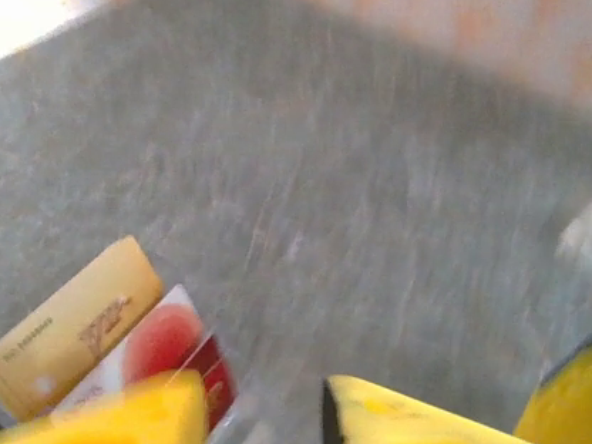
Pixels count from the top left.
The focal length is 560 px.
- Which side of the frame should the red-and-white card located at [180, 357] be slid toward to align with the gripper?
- right
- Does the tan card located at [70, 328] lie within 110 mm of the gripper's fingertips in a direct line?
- no
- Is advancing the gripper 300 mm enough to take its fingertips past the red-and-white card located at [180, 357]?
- yes
